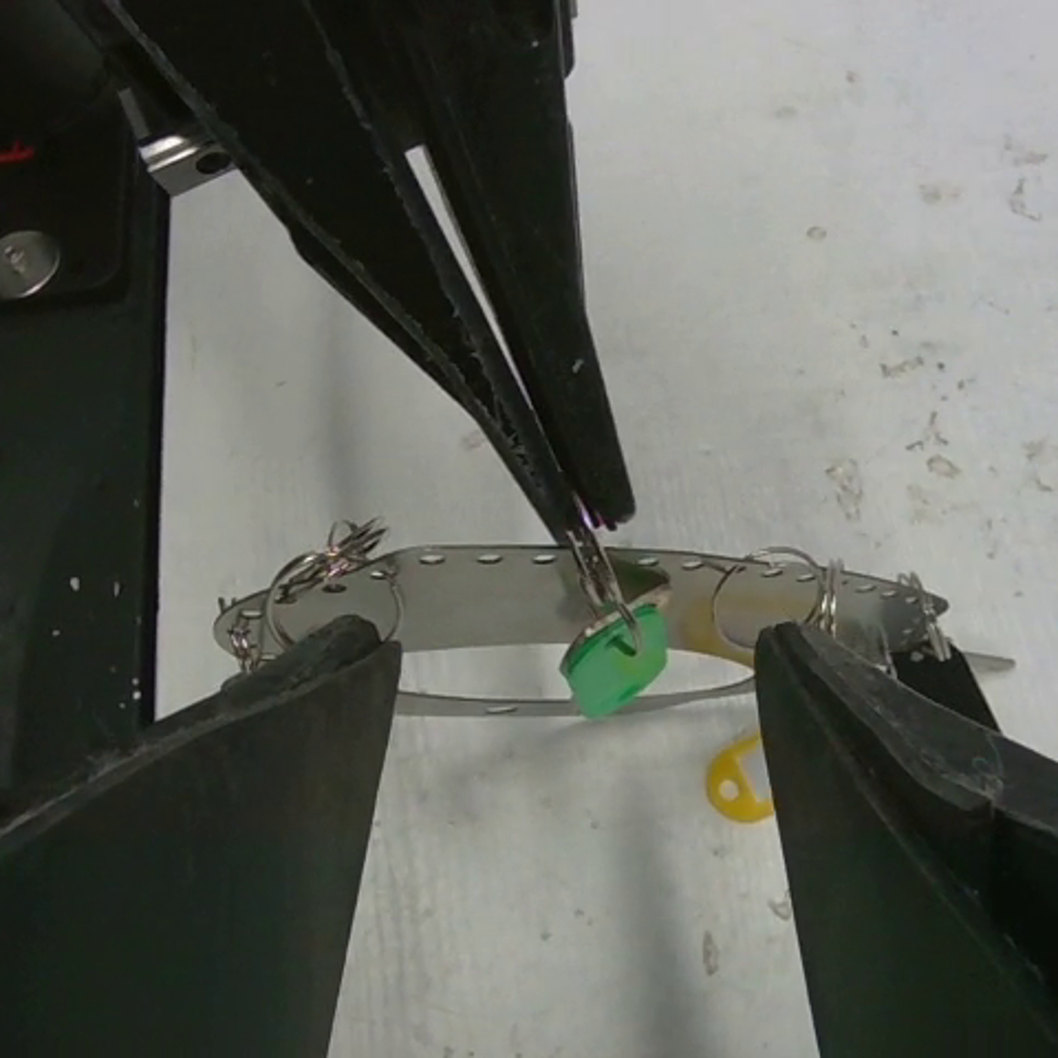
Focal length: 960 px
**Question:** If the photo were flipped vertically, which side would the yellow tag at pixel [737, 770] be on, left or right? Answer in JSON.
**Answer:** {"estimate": "right"}

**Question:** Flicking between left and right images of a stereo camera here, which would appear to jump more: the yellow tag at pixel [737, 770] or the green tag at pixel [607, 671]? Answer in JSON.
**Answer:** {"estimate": "the green tag"}

